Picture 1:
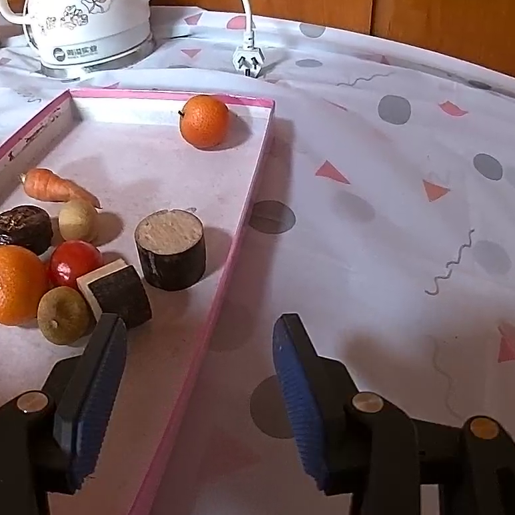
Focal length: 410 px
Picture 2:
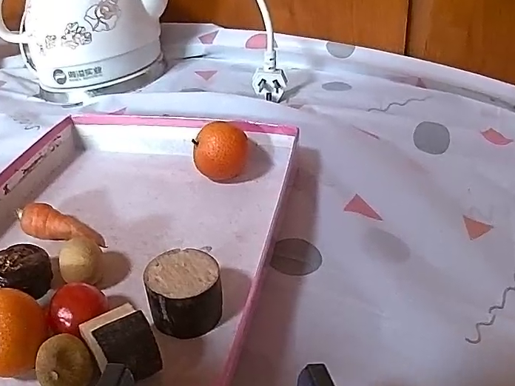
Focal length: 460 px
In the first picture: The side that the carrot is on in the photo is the left.
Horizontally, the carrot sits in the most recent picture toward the left.
